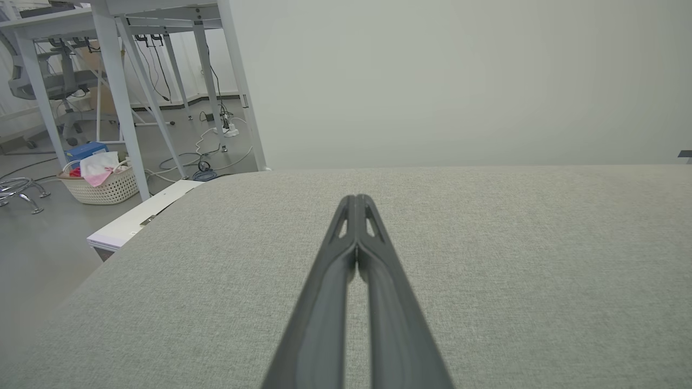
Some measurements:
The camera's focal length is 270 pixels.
**Guess how far the spot at <299, 212> is from the lens.**
367 millimetres

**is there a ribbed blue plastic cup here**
no

**So how far away from us is the pale lattice basket in this picture? Don't guess: give n/a if it isn't shown.**
1120 millimetres

